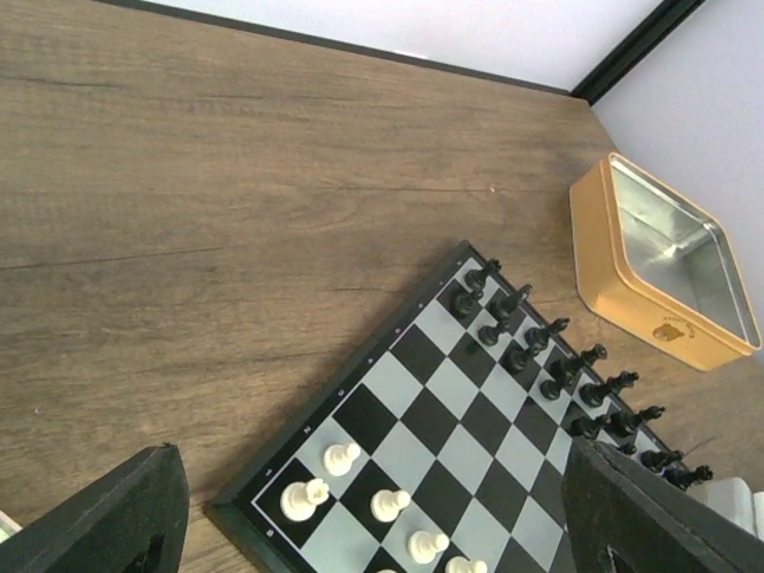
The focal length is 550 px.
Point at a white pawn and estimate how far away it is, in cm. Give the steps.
Location: (301, 495)
Endpoints: (289, 484), (315, 509)
Span in pixels = √((315 − 289)² + (509 − 484)²) = 36 px
Actual span ≈ 1.8 cm
Distance = focal length × actual span ÷ span in pixels = 550 × 1.8 ÷ 36 = 27.5 cm
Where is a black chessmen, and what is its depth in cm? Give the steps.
Location: (594, 394)
Endpoints: (582, 399), (638, 378)
Span in pixels = √((638 − 582)² + (399 − 378)²) = 60 px
Actual span ≈ 4.4 cm
Distance = focal length × actual span ÷ span in pixels = 550 × 4.4 ÷ 60 = 40.3 cm
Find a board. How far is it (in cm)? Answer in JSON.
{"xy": [455, 432], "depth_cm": 33.9}
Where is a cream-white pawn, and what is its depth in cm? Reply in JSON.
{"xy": [424, 544], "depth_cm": 28.4}
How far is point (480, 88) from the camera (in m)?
0.63
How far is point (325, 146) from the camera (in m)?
0.45
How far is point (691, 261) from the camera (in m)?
0.64
